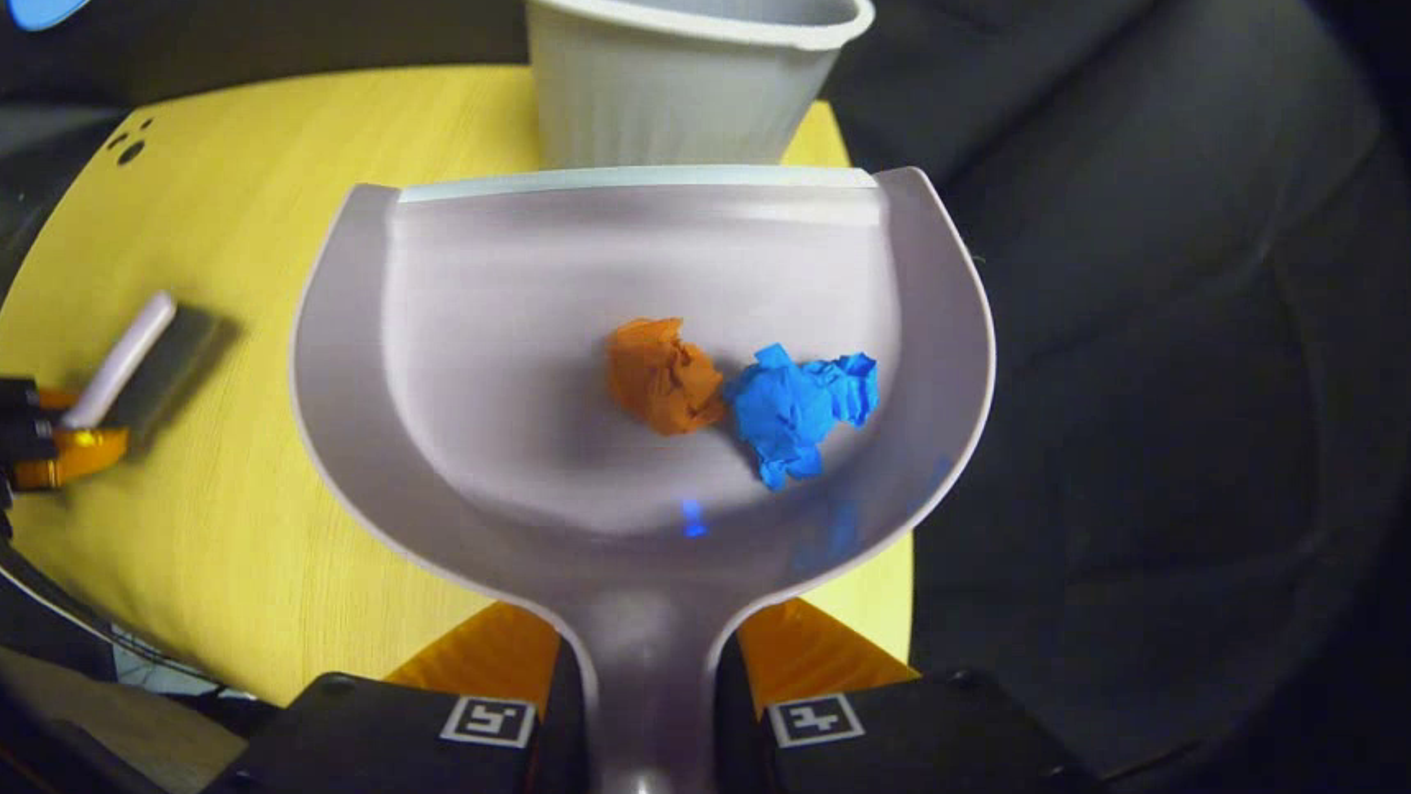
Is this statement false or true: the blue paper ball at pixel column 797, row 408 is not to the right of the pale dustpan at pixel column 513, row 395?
False.

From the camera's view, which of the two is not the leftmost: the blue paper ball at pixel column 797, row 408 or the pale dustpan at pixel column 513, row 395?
The blue paper ball.

